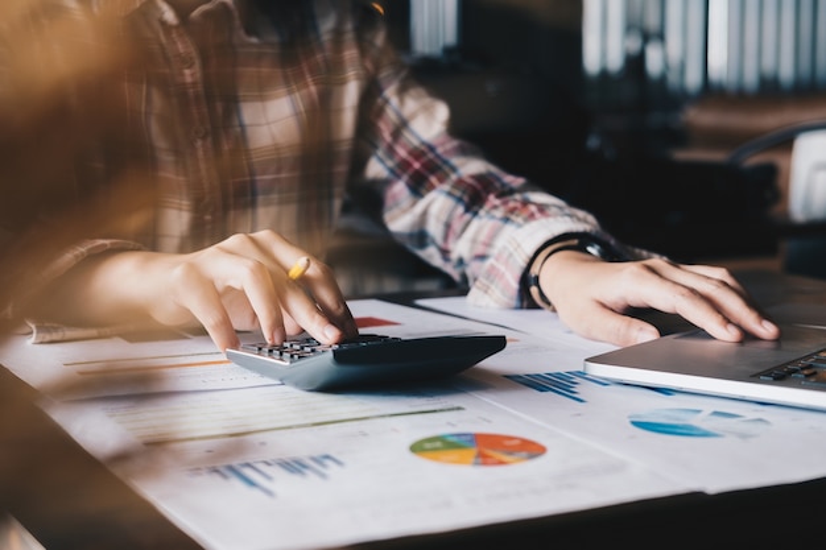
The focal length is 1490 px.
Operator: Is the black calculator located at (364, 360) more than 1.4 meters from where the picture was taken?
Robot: no
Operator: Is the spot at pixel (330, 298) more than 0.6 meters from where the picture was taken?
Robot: yes
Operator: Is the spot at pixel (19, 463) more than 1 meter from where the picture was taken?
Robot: no
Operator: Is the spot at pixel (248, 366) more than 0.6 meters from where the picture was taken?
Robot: yes
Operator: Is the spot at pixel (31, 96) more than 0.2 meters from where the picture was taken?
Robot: yes
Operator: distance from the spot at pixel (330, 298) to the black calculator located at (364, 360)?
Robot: approx. 0.183 meters
